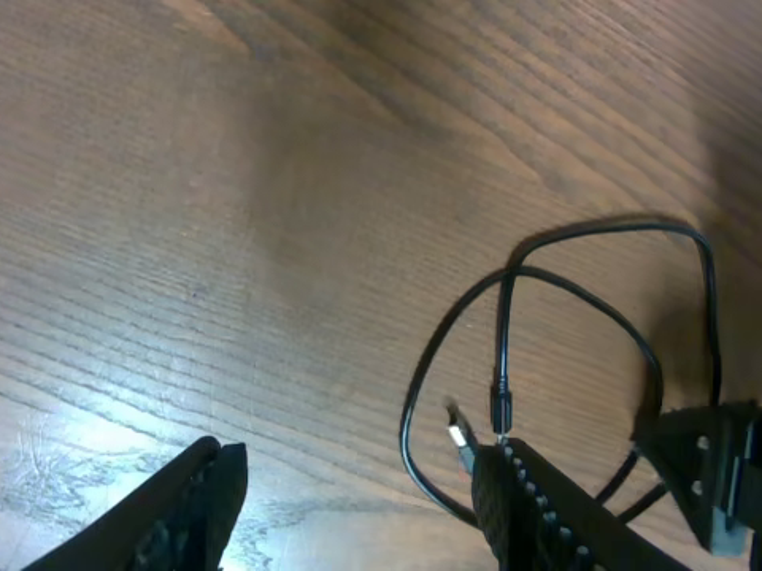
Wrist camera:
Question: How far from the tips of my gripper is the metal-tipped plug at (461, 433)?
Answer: 19.2cm

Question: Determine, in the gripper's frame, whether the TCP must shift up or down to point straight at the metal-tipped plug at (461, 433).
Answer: down

